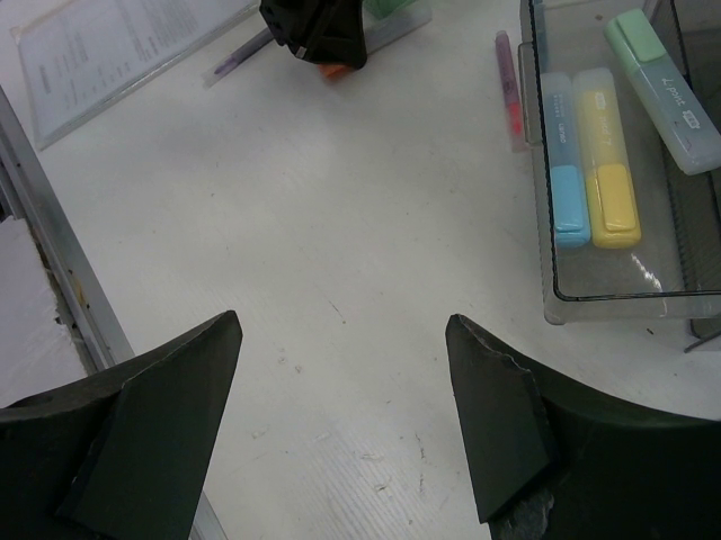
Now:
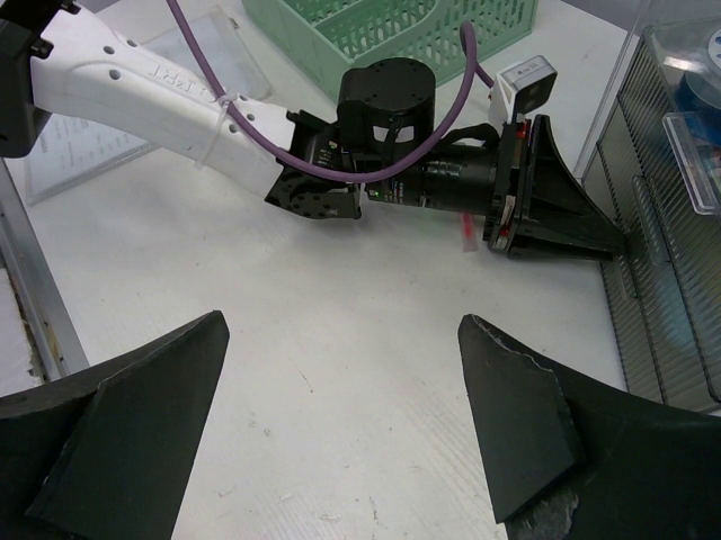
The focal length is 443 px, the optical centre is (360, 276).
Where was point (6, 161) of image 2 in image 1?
[13, 108]
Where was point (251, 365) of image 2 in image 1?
[277, 298]
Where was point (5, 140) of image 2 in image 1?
moved
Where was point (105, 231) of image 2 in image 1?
[115, 169]
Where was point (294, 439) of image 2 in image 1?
[328, 375]
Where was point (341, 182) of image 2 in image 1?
moved
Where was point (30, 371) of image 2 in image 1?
[57, 319]
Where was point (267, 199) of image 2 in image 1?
moved
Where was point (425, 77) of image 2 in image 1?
moved
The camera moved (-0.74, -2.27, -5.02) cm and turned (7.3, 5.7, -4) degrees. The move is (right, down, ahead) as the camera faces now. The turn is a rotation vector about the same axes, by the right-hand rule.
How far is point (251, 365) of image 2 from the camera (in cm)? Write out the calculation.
Match in image 1: (277, 298)
Lens distortion: small
Without the rotation = (277, 298) rotated by (-7.3, -5.7, 4) degrees = (225, 349)
Disparity in x = 225 − 251 = -26 px
Pixels from centre = 225 − 360 = -135 px
Depth = (focal length × move right − pixels from centre × move ahead) / disparity = (443 × (-0.74) − (-135) × (-5.02)) / (-26) = (-327.82 − 677.7) / (-26) = -1005.52 / (-26) = 38.7 cm
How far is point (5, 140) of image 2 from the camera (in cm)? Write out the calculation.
Match in image 1: it moved, so can't triangulate
Depth ≈ 33.3 cm
